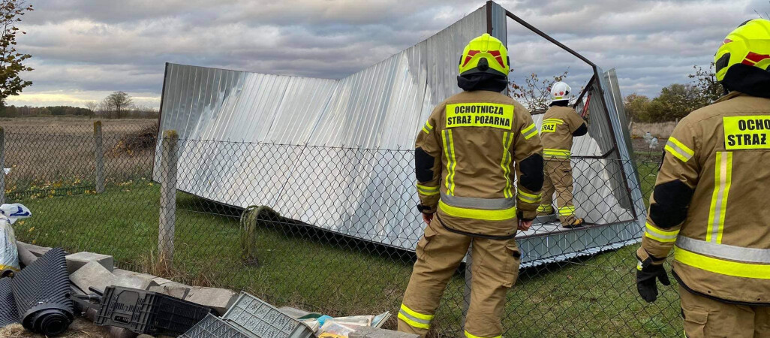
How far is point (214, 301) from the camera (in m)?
3.81
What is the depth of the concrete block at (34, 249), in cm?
556.2
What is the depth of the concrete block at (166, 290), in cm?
394.5
